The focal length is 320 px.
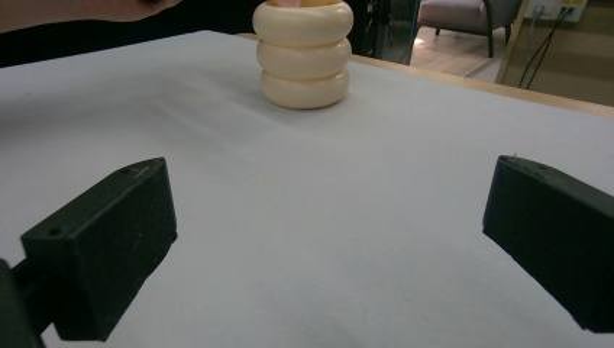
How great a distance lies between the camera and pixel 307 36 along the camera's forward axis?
0.292 m

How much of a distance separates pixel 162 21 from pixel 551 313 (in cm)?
96.8

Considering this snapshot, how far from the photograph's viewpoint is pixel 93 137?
299mm

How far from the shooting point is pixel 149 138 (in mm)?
296

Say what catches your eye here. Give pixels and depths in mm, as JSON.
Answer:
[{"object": "table cover", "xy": [326, 218], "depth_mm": 204}, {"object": "holder", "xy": [304, 55], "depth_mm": 304}]

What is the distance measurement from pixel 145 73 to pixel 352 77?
29.8 cm

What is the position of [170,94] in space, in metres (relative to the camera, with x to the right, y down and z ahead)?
(-0.167, -0.096, 0.384)

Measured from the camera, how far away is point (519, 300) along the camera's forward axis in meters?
0.153

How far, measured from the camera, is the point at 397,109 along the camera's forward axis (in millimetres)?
340

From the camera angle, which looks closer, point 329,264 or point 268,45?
point 329,264

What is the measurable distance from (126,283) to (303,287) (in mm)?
108

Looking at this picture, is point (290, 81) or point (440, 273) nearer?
point (440, 273)

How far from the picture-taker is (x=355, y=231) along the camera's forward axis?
7.62 inches

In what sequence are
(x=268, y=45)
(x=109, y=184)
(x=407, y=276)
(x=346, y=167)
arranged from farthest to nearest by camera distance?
1. (x=268, y=45)
2. (x=346, y=167)
3. (x=407, y=276)
4. (x=109, y=184)

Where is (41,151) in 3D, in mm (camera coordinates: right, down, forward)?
(-237, -20, 279)

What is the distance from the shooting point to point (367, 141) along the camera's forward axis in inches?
11.19

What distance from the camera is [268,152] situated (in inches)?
10.64

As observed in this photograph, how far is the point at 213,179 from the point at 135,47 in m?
0.485
